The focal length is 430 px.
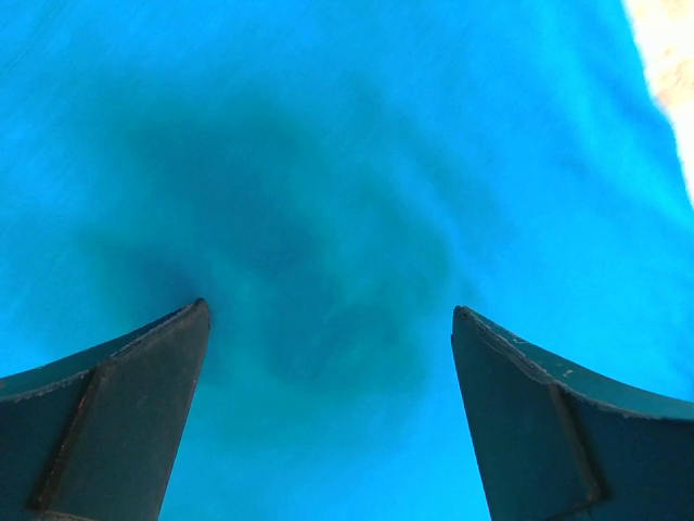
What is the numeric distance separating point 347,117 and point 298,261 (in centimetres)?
5.5

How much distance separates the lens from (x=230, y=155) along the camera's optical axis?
14.0 centimetres

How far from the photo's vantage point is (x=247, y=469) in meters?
0.19

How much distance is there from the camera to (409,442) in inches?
8.60

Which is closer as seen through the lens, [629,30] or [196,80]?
[196,80]

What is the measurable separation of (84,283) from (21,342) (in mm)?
29

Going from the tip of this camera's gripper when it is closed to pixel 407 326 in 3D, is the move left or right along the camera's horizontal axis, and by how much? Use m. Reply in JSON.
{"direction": "right", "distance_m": 0.034}

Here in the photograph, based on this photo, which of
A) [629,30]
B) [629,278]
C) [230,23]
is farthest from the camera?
[629,278]

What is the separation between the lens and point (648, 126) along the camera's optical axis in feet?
0.63

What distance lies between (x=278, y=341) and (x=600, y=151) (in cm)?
16.5

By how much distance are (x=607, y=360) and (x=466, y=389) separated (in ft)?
0.55

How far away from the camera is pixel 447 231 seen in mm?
179

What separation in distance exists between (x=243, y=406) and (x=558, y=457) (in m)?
0.14

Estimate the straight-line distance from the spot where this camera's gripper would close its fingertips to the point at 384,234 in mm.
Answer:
41

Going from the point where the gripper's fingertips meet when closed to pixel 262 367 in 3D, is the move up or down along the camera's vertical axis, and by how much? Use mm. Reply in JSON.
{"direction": "down", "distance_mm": 25}

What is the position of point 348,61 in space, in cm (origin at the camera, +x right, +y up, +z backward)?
(0.1, 6.7, -14.1)

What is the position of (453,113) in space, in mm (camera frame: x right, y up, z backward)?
(41, 57, -160)

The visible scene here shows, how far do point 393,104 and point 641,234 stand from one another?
0.16m

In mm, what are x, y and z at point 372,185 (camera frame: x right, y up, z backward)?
(10, 29, -160)

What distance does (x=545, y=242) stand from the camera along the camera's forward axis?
19.9cm

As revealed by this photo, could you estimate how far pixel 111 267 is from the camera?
0.14m

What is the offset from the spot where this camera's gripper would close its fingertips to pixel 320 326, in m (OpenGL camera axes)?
(-0.004, -0.008, -0.027)

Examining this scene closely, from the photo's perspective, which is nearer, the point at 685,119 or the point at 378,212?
the point at 378,212

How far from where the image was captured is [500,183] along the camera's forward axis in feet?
0.59

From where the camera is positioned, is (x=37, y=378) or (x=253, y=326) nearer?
(x=37, y=378)

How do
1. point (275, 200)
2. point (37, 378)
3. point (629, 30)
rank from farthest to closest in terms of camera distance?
point (629, 30)
point (275, 200)
point (37, 378)

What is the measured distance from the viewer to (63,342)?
14.5 centimetres
